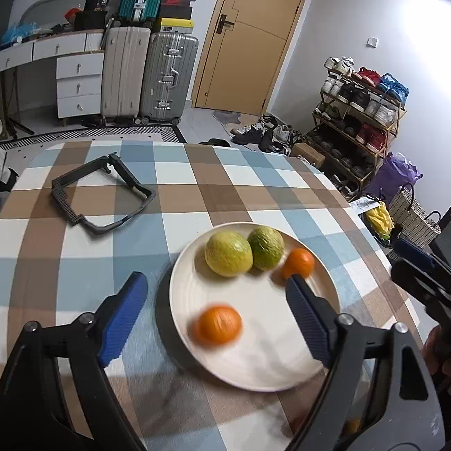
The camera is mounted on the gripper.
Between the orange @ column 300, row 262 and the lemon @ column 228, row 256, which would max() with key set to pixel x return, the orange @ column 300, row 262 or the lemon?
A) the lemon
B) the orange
B) the orange
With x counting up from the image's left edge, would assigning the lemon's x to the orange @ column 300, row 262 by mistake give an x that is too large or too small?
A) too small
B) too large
A) too small
